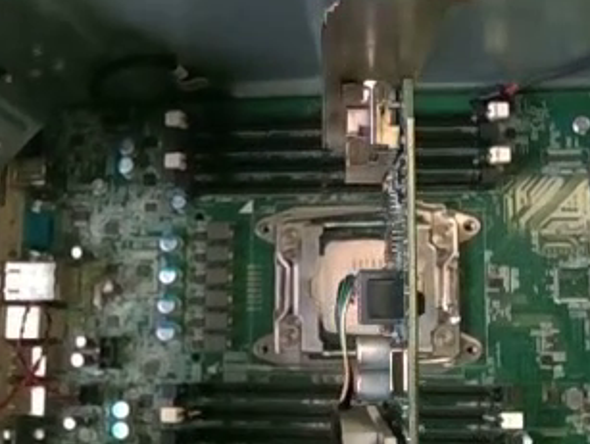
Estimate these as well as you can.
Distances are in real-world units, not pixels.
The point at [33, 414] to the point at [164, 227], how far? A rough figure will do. 11 cm
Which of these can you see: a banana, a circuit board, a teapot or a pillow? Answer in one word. Circuit
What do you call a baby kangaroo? A joey
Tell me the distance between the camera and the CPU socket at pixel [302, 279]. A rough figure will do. 35 cm
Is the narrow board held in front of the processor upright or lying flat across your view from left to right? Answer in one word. Upright
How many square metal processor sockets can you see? Just one
